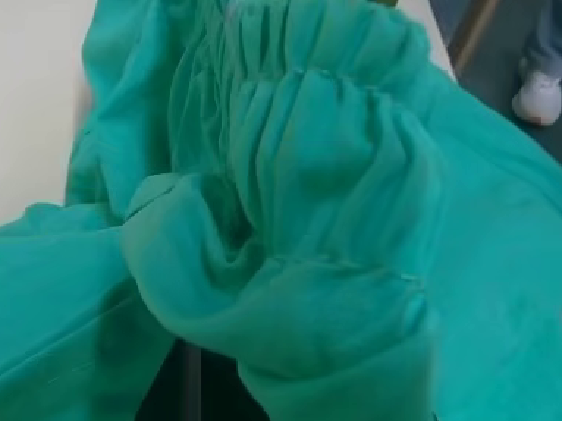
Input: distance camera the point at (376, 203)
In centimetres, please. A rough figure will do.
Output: 6 cm
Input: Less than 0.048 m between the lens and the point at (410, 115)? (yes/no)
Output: no
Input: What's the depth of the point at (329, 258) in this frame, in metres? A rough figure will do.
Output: 0.06 m
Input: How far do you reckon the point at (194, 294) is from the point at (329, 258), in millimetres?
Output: 17 mm
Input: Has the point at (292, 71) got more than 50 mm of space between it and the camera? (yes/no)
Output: yes
